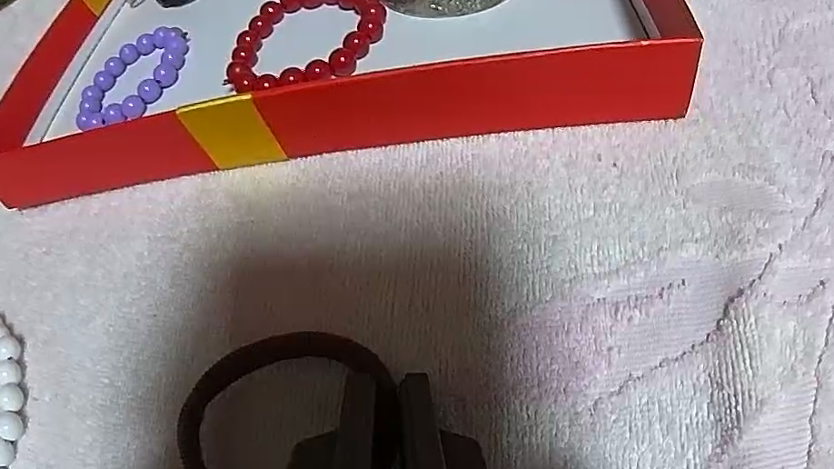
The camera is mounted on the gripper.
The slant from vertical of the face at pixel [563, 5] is 88°.
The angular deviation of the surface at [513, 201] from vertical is 90°.
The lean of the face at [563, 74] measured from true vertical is 1°.
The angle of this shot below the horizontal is 54°.
